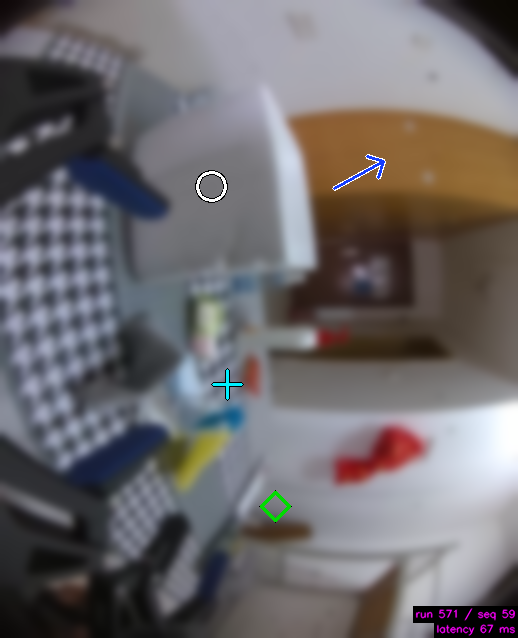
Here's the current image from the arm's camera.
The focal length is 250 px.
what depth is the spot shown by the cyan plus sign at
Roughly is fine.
I'd say 43 cm.
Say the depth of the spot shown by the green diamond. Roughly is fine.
172 cm, roughly.
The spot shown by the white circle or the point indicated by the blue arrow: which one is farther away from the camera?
The more distant is the point indicated by the blue arrow.
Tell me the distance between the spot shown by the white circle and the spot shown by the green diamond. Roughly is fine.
Somewhere around 236 cm.
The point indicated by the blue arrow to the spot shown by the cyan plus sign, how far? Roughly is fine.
Roughly 144 cm.
